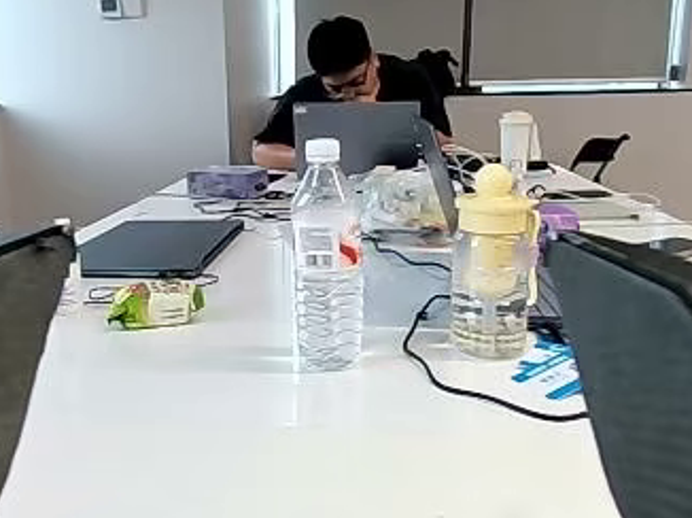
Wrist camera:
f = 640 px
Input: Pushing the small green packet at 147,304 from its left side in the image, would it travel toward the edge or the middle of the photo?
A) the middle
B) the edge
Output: A)
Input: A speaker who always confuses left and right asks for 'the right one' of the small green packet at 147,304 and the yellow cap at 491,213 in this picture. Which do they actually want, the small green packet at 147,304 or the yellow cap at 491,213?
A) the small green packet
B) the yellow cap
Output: A)
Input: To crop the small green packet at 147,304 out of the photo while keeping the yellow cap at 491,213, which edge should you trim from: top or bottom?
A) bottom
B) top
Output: A)
